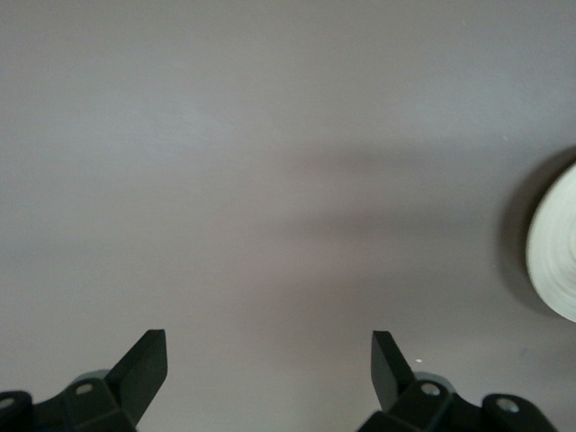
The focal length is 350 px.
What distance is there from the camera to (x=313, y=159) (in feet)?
1.73

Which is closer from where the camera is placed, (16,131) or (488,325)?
(16,131)

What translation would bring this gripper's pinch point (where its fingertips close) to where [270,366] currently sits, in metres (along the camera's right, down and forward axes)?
(-0.025, 0.191, 0.435)

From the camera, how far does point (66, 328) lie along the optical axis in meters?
0.57

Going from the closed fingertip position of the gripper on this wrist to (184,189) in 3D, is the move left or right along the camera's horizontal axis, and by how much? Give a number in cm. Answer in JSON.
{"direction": "left", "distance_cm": 15.0}

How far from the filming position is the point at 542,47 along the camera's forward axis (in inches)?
19.87

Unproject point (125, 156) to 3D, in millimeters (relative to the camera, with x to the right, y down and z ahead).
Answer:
(-246, -95, 515)

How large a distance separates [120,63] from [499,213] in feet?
2.03

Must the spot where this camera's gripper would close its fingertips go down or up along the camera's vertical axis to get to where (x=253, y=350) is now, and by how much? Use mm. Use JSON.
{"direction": "down", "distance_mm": 160}

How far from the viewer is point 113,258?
548 mm

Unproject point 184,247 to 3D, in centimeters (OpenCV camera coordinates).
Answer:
(-16.7, 4.4, 54.8)

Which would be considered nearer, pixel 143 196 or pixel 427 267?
pixel 143 196

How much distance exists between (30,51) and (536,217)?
30.23 inches

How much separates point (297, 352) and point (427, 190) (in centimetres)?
34.3

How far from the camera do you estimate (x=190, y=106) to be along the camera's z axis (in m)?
0.50

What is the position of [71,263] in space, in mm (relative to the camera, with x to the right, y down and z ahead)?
(-347, 68, 547)

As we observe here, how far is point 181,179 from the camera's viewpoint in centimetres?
52.6

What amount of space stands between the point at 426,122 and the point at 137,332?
0.57m

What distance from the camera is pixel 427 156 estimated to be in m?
0.53

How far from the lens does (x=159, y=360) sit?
0.14 metres

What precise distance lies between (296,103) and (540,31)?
0.37 meters

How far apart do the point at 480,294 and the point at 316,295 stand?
27.8 cm

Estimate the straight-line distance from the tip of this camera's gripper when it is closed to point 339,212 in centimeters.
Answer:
39.7

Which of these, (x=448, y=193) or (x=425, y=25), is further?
(x=448, y=193)

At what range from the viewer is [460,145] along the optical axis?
530 millimetres
